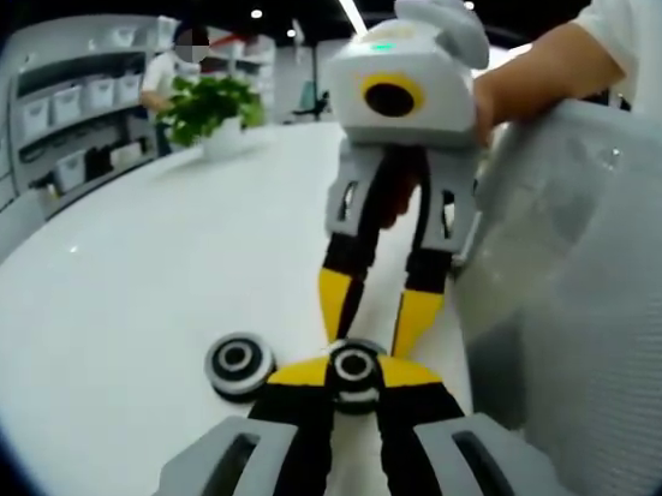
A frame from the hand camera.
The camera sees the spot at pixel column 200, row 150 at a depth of 1052 mm.
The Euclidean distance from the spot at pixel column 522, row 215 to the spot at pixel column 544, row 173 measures 44 mm.
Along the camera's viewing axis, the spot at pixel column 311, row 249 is 258 mm out.
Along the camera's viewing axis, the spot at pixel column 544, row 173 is 153 mm out.
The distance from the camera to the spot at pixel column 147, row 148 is 2042 mm.
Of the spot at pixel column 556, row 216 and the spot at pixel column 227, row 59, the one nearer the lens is the spot at pixel column 556, row 216.
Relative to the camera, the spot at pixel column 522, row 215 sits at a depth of 173 mm.
